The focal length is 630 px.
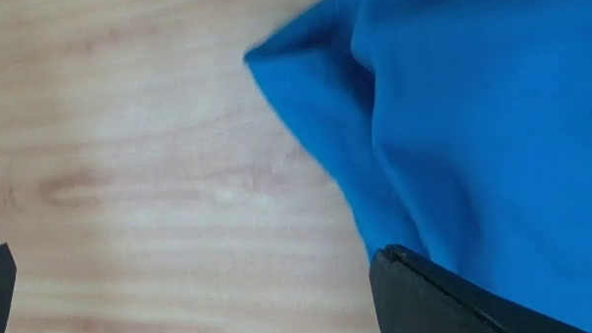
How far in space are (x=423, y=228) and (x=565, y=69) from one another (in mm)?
82

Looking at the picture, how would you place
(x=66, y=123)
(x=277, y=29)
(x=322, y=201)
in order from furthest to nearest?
1. (x=66, y=123)
2. (x=322, y=201)
3. (x=277, y=29)

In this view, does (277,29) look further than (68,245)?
No

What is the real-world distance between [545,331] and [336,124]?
0.180m

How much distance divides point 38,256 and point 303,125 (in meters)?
0.205

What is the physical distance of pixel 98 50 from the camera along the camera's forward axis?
317 millimetres

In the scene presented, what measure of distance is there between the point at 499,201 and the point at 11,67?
0.843 feet

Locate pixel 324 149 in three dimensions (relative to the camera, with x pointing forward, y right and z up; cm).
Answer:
(27.9, 1.1, 0.7)

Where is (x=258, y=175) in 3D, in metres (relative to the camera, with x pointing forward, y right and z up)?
(0.319, -0.020, -0.005)

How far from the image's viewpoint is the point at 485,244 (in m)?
0.274

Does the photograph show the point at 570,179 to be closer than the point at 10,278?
No

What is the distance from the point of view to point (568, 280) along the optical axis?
0.259 meters

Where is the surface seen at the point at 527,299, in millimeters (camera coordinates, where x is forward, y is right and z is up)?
(266, 90, -53)

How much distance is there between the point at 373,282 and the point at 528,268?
0.129 m

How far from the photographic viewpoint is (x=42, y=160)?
0.351m

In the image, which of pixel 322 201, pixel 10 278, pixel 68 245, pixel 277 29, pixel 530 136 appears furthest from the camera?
pixel 68 245

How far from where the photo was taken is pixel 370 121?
0.874 ft

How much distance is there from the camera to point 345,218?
0.315 metres

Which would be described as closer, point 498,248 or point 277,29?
point 498,248

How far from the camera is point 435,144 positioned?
0.847 feet

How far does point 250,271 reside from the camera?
0.340m

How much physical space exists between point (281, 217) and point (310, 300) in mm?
48

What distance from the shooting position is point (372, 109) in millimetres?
260
